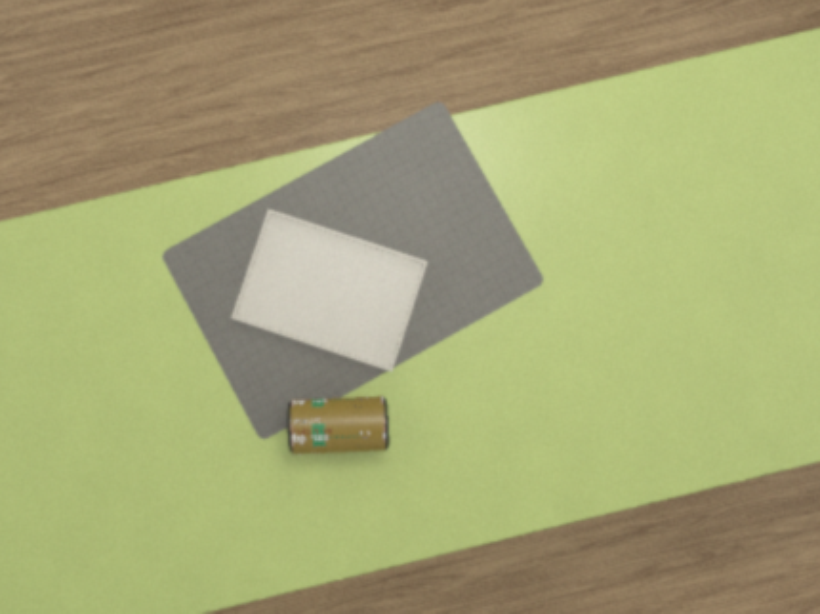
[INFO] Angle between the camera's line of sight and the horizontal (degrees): 85
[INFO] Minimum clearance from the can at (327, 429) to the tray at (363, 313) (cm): 3.4
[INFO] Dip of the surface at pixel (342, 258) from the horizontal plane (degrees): 0
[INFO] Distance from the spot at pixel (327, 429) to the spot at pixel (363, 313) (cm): 15.8
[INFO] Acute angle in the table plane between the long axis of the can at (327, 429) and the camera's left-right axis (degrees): 3
